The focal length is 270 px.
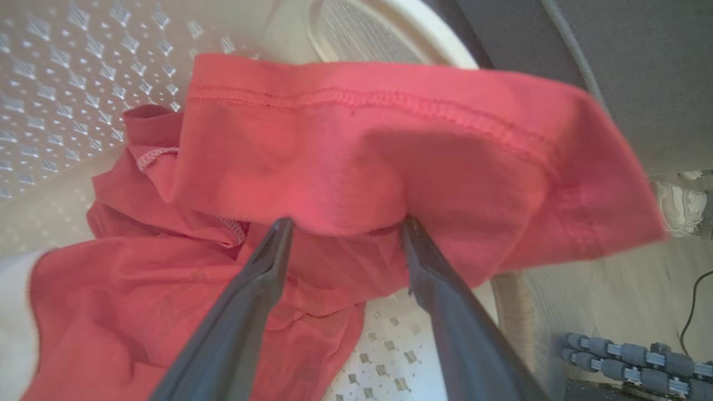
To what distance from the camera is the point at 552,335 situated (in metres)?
0.39

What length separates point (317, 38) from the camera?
0.896 feet

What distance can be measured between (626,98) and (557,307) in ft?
1.06

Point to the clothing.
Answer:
(345, 151)

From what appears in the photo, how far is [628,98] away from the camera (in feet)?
0.76

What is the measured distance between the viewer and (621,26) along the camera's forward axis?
208 mm

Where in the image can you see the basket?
[66, 84]

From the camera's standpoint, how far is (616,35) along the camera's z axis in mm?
213

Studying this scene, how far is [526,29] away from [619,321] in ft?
1.87

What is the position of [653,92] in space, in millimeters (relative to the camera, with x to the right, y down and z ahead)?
(256, -85, 217)

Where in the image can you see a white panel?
(14, 312)

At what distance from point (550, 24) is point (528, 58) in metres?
0.04

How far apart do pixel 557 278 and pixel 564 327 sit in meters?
0.07

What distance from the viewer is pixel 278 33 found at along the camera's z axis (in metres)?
0.25

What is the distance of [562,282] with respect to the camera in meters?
0.42

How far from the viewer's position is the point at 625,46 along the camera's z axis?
213 mm

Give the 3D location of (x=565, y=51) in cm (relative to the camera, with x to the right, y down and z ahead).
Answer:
(19.6, -13.0, 24.3)
